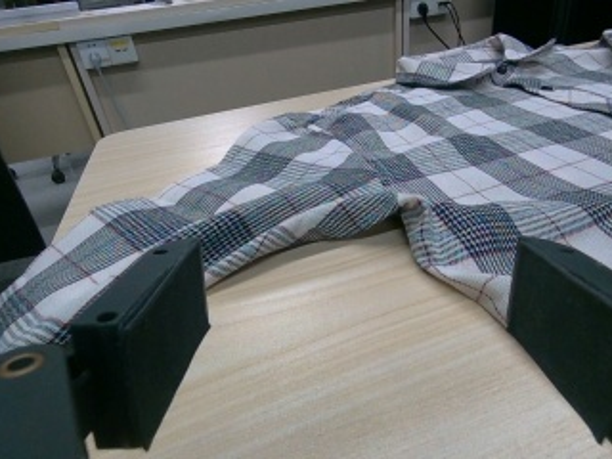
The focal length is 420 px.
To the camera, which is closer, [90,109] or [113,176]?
[113,176]

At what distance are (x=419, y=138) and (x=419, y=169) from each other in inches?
2.37

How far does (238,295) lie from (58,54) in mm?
1516

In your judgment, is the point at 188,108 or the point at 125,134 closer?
the point at 125,134

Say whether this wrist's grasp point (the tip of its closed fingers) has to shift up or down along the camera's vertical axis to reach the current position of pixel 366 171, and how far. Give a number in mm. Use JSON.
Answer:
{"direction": "up", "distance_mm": 47}

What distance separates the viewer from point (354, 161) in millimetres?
298

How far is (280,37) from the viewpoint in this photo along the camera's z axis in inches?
59.49

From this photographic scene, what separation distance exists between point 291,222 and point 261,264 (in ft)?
0.09

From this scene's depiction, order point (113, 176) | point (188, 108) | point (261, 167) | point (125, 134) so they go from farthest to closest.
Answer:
point (188, 108), point (125, 134), point (113, 176), point (261, 167)

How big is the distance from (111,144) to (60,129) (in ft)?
4.20

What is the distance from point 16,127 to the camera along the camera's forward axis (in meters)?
1.45

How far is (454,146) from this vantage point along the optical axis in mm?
298

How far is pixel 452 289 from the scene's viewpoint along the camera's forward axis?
0.19 metres

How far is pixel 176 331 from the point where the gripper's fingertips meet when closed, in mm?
51

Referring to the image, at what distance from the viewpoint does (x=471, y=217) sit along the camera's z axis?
8.13 inches

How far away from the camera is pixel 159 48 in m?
1.43

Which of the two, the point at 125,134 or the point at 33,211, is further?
the point at 33,211

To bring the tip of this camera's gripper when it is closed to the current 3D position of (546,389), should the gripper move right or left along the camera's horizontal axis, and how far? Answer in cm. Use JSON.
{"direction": "right", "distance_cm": 6.8}

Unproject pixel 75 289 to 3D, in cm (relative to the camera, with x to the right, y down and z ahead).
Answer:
(-11.2, 2.9, 20.5)

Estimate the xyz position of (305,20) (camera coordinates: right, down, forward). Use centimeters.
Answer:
(-0.2, -76.1, 150.4)

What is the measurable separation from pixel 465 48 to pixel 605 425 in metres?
0.54

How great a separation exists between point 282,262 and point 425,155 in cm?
14.1

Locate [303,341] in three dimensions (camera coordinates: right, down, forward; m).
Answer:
(-0.001, 0.046, 0.172)

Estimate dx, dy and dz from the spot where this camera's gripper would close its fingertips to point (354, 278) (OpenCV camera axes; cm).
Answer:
(0.9, 1.6, 8.9)

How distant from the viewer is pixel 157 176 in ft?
1.11

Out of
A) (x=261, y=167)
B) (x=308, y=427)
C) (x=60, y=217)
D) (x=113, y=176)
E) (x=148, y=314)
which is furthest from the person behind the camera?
(x=60, y=217)

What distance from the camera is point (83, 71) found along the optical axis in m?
1.40
